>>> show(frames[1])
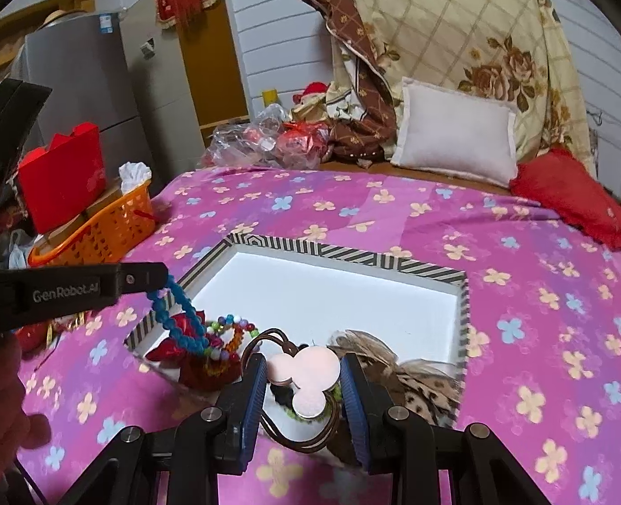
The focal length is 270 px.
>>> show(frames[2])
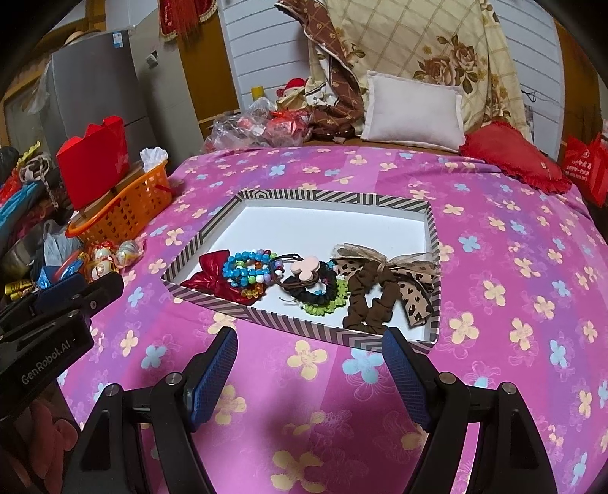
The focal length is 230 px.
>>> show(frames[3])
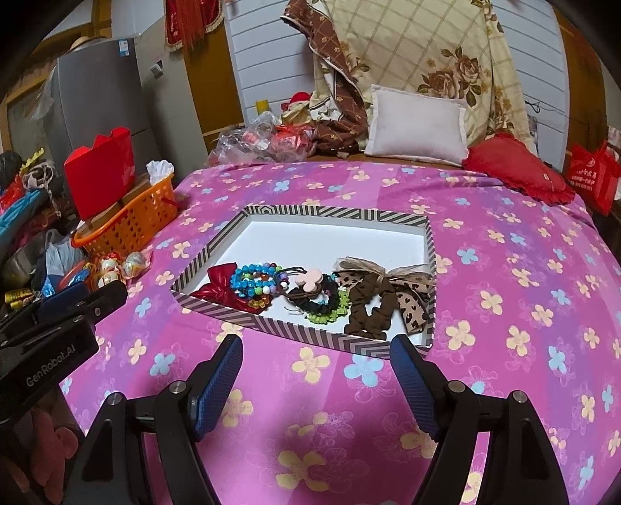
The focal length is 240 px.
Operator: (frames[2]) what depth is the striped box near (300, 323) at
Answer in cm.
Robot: The striped box near (300, 323) appears at a camera distance of 20.7 cm.
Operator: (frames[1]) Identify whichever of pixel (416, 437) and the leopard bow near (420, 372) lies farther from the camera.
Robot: Ranking pixel (416, 437) and the leopard bow near (420, 372) by depth, the farther comes out as the leopard bow near (420, 372).
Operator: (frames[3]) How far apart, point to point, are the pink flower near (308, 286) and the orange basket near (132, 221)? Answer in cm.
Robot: The estimated distance from the orange basket near (132, 221) to the pink flower near (308, 286) is 47.2 cm.
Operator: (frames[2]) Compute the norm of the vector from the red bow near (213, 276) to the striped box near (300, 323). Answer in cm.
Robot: The striped box near (300, 323) lies at a distance from the red bow near (213, 276) of about 14.3 cm.
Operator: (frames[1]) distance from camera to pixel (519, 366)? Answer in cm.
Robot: The camera is separated from pixel (519, 366) by 20.4 cm.
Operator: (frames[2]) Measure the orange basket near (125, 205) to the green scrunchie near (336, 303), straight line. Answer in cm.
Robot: The green scrunchie near (336, 303) lies at a distance from the orange basket near (125, 205) of about 52.3 cm.
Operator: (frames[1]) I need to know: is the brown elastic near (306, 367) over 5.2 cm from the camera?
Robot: Yes
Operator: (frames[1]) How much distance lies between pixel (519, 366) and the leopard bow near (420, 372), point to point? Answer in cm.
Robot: The Euclidean distance from pixel (519, 366) to the leopard bow near (420, 372) measures 13.8 cm.
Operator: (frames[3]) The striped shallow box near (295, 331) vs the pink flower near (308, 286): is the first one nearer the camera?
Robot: Yes
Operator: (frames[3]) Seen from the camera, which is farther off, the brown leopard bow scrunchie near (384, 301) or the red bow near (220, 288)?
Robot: Ranking the brown leopard bow scrunchie near (384, 301) and the red bow near (220, 288) by depth, the farther comes out as the red bow.
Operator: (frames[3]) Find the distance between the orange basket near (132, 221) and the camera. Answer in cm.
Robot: The range from the camera to the orange basket near (132, 221) is 44.1 cm.
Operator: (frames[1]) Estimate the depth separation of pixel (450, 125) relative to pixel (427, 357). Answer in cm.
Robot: Relative to the camera, pixel (450, 125) is deeper than pixel (427, 357) by 49.4 cm.
